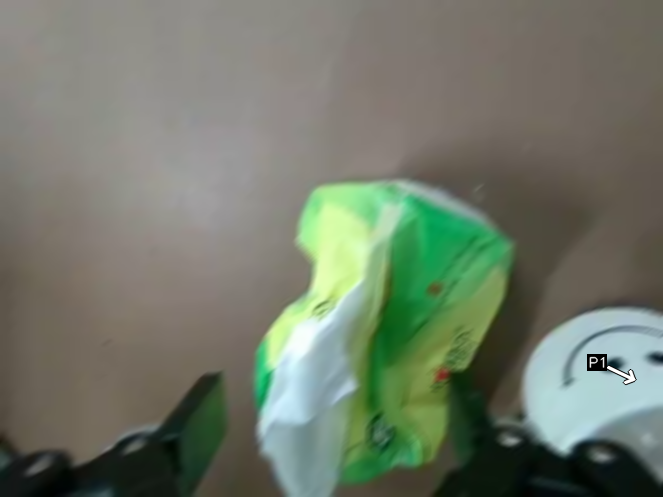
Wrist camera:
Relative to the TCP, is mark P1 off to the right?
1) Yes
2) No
1) Yes

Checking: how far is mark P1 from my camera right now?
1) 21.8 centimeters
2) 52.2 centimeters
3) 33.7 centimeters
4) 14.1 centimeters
4) 14.1 centimeters

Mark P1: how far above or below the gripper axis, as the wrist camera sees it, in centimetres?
0.7 centimeters up

